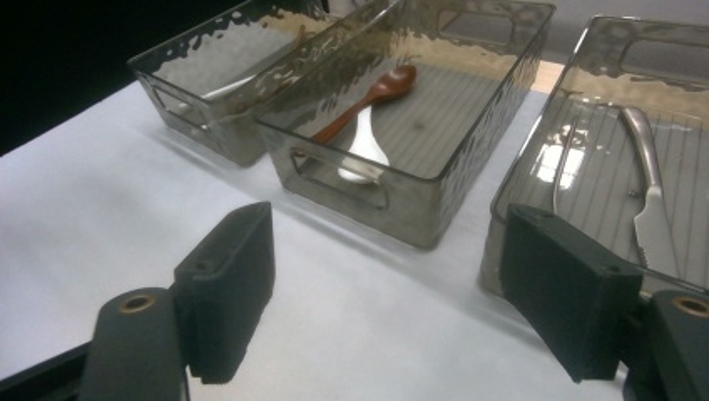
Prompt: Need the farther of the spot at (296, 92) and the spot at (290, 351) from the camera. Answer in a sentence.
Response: Between the spot at (296, 92) and the spot at (290, 351), the one lying at greater depth is the spot at (296, 92).

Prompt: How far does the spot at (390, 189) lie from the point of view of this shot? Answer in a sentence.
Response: From where the picture was taken, the spot at (390, 189) is about 234 millimeters away.

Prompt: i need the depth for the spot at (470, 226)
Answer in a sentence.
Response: In this image, the depth of the spot at (470, 226) is roughly 277 millimeters.

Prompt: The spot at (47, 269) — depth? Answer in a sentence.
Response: The spot at (47, 269) appears at a camera distance of 301 millimeters.

